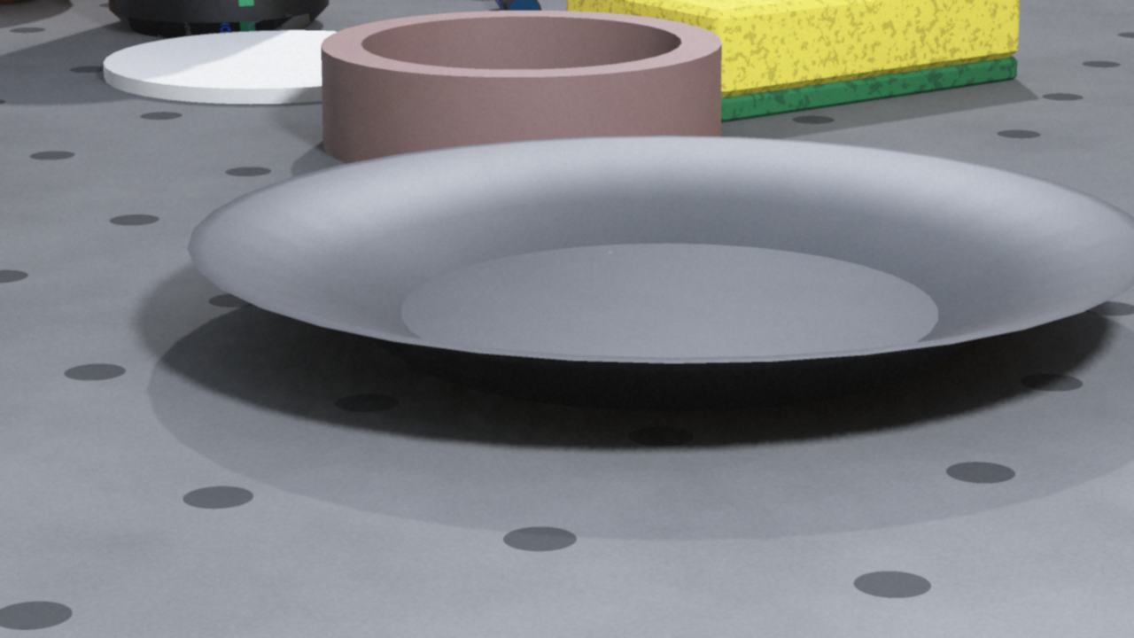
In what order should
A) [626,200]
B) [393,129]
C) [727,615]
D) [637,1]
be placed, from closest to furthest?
[727,615]
[626,200]
[393,129]
[637,1]

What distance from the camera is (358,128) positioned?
63.9 cm

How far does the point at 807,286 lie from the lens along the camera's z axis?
51.9 centimetres

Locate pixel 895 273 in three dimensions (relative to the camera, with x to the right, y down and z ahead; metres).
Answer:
(0.062, -0.009, 0.528)

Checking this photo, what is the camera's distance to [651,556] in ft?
1.28

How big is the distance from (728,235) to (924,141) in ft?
0.42

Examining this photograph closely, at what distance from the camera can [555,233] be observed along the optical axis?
55.2 centimetres

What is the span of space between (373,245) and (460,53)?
0.589ft

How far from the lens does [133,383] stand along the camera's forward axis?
1.557ft

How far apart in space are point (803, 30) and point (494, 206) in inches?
6.63

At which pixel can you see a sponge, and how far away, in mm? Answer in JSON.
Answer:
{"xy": [841, 47], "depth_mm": 707}

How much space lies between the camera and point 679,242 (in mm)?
553

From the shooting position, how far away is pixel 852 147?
572 mm

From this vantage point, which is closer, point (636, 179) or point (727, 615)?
point (727, 615)

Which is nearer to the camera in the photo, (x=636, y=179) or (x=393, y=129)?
(x=636, y=179)

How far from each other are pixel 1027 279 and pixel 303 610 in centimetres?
17.6

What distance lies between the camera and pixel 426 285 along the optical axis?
0.52m

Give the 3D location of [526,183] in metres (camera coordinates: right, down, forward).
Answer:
(-0.008, -0.027, 0.565)
